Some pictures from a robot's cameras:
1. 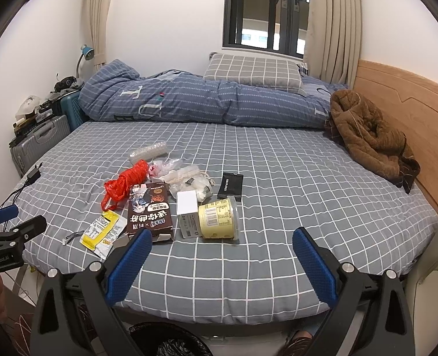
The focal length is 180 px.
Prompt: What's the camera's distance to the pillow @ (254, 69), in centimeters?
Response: 94.4 centimeters

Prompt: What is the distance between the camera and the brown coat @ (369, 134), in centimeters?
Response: 61.6 centimeters

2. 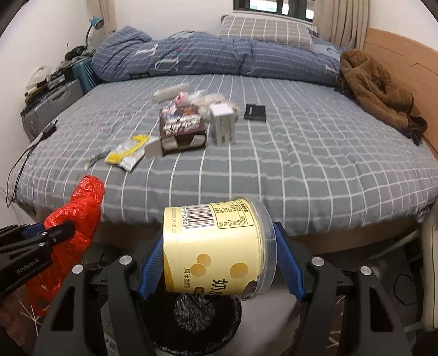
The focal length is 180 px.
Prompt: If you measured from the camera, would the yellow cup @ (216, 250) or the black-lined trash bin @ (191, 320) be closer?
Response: the yellow cup

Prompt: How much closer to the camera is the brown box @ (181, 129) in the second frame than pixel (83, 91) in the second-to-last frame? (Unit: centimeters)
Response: 48.1 centimeters

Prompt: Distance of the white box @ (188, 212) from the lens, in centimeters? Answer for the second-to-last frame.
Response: 30.8 centimeters

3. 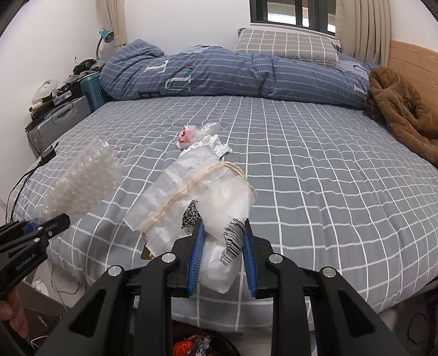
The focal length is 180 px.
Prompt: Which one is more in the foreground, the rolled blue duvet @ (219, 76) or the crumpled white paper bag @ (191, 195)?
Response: the crumpled white paper bag

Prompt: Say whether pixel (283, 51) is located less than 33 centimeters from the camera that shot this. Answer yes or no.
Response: no

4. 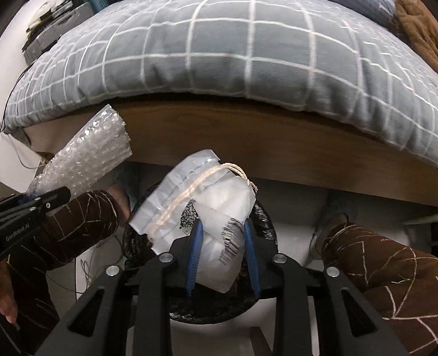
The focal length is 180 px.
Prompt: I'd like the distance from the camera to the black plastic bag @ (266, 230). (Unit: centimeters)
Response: 28.5 centimeters

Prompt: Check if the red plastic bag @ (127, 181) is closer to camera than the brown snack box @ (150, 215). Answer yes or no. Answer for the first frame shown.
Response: no

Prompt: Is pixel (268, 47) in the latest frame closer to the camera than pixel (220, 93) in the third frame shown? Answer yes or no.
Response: yes

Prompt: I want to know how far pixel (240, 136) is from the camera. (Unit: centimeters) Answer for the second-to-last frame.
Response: 45.5 centimeters

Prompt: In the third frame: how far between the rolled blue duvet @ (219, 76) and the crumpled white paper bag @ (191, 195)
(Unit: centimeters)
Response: 77.2 centimeters

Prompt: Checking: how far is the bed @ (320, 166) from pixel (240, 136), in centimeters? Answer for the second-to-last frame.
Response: 21.6 centimeters

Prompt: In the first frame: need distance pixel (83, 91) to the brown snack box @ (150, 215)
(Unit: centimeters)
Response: 111.0 centimeters

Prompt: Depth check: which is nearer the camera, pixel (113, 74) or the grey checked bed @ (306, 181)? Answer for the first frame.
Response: the grey checked bed @ (306, 181)

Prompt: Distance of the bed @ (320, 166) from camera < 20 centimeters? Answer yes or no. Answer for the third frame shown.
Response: no

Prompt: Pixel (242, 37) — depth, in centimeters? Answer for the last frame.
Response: 10.5 centimeters

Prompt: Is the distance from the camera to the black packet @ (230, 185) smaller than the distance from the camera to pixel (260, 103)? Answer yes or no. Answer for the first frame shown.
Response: yes

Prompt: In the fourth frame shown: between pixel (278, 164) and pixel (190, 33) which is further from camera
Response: pixel (278, 164)

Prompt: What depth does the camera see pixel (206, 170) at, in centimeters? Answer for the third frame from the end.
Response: 30.0 centimeters

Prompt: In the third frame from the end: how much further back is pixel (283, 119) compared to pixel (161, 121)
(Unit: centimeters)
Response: 9.7 centimeters

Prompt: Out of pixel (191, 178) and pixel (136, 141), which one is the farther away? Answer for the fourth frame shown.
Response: pixel (136, 141)

